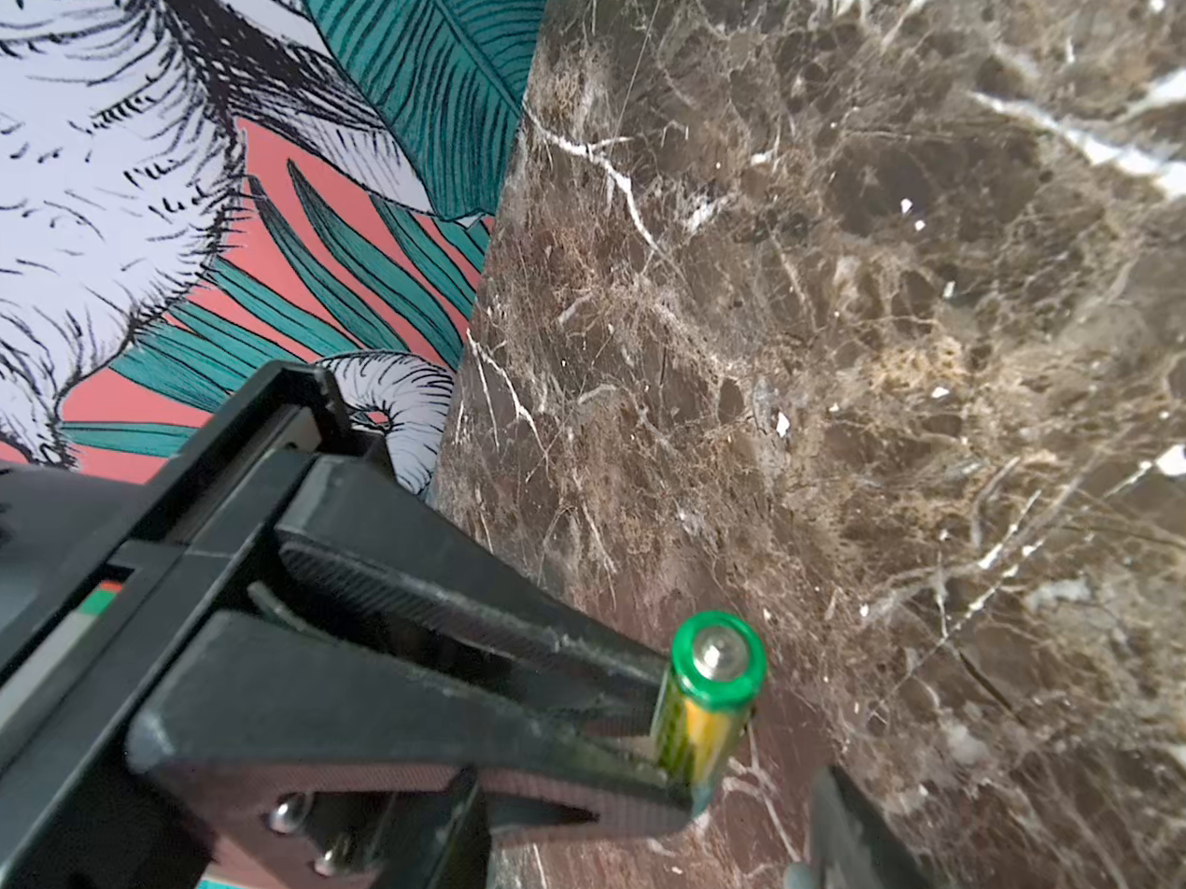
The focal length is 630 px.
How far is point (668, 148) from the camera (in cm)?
29.2
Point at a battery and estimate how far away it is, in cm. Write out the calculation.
Location: (718, 649)
Edge pixels: (662, 691), (745, 725)
Span in the image = √((745 - 662)² + (725 - 691)²) = 90 px
Actual span ≈ 1.3 cm
Depth = focal length · actual span / span in the image = 630 · 1.3 / 90 = 9.1 cm
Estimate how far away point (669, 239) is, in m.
0.293
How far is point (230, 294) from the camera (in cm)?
51.6
